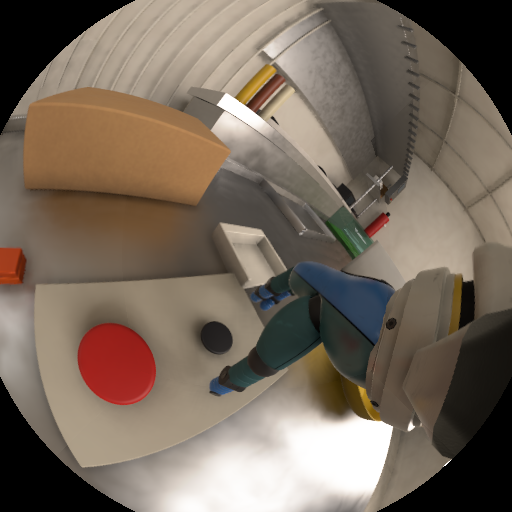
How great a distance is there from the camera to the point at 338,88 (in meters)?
0.898

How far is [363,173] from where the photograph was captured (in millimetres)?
2403

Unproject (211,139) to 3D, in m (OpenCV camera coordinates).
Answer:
(-0.071, -0.186, 0.222)

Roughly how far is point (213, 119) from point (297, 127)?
1.273 metres

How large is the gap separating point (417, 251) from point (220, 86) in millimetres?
3228

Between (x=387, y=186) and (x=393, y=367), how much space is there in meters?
3.294

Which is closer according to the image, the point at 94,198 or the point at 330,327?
the point at 330,327

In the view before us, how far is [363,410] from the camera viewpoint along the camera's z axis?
15.4 cm

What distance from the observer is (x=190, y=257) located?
0.228 m

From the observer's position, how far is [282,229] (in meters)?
0.535

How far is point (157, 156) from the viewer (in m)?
0.188

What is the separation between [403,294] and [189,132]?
0.910ft

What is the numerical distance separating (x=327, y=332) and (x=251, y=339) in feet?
0.486

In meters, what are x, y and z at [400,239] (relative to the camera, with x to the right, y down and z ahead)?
(2.347, -0.268, 2.060)

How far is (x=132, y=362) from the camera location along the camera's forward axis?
77mm

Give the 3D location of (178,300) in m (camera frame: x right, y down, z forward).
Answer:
(-0.082, 0.047, 0.164)

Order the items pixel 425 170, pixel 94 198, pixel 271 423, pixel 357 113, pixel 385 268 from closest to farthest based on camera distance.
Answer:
pixel 271 423
pixel 94 198
pixel 385 268
pixel 357 113
pixel 425 170

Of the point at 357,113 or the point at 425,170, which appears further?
the point at 425,170

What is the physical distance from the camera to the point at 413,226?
188.9 cm

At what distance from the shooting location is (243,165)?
640mm

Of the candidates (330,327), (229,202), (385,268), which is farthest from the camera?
(385,268)

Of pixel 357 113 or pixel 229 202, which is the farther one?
pixel 357 113

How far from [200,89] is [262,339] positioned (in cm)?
88.9
